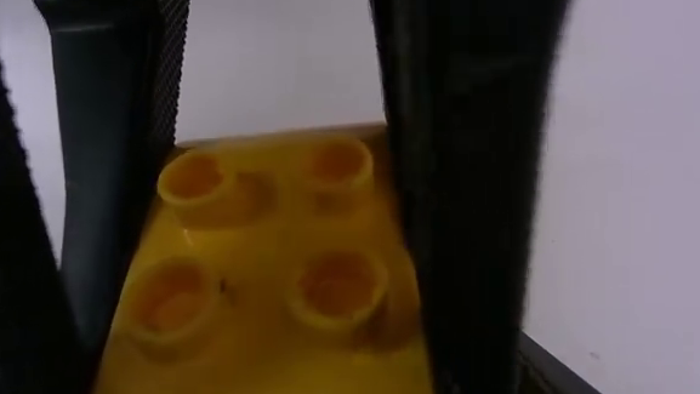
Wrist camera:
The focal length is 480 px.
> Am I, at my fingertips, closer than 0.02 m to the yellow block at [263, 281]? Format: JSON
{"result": false}
